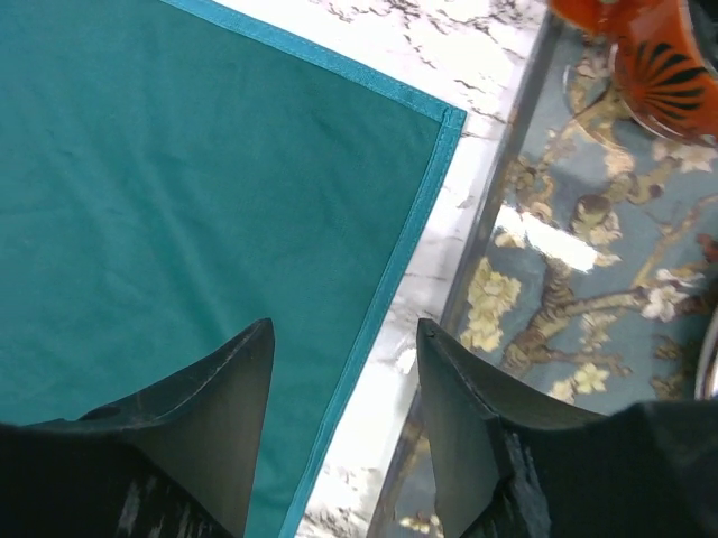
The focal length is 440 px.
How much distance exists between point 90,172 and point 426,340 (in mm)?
189

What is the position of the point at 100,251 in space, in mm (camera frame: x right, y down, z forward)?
(-135, -10, 225)

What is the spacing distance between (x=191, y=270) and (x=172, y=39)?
107mm

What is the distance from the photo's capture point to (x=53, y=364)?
0.808 ft

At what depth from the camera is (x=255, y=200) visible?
209 millimetres

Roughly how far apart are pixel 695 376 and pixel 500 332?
8.8 centimetres

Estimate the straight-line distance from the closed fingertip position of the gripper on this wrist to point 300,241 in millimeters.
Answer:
75

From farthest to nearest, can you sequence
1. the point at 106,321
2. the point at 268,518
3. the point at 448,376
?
the point at 268,518 → the point at 106,321 → the point at 448,376

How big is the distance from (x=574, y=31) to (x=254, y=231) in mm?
162

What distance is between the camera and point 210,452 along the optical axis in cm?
8.7

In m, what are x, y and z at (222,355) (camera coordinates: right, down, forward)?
(-0.035, 0.021, 0.109)

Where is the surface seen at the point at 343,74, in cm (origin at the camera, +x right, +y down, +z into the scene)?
(-0.8, -8.6, 19.1)

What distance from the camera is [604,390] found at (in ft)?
0.674

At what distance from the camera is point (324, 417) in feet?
0.768

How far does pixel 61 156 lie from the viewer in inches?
8.48

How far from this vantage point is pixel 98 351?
0.240m

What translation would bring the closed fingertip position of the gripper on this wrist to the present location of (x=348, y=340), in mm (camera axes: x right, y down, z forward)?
(-1, 15, 72)

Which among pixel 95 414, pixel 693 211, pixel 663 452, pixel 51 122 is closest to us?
pixel 663 452

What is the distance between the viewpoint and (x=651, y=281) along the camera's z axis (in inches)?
7.53

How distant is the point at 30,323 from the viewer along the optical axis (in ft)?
0.792

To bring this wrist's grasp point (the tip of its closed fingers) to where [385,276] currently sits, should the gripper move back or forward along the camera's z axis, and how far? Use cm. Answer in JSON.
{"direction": "forward", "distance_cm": 6.2}

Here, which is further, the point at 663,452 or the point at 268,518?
the point at 268,518

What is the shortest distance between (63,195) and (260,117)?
112 mm

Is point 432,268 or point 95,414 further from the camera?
point 432,268

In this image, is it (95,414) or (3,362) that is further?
(3,362)

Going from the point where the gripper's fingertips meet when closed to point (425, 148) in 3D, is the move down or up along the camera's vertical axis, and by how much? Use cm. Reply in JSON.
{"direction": "up", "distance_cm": 7.4}

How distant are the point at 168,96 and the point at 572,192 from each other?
18.6cm
